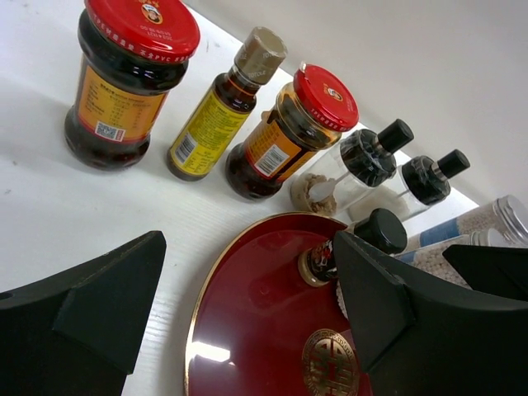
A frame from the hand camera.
the red-lidded jar at (314, 109)_width (cm) = 6
depth to the small dark black-capped bottle at (382, 230) (cm) = 26
depth at the red-lidded jar at (314, 109) (cm) = 24
the red-lidded jar at (314, 109) major axis length (cm) = 14
